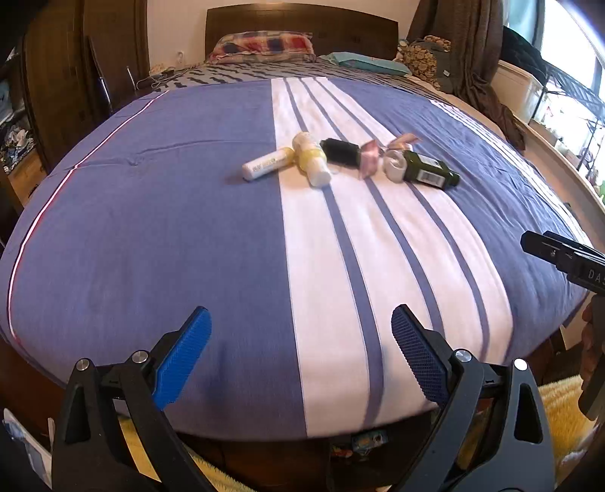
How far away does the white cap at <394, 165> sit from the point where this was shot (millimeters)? 251 millimeters
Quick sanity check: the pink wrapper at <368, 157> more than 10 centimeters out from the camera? yes
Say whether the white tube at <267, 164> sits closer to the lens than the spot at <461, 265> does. no
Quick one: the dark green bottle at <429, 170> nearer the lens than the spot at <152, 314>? no
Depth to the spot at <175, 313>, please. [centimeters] 13.9 centimeters
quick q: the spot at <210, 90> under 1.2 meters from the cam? yes
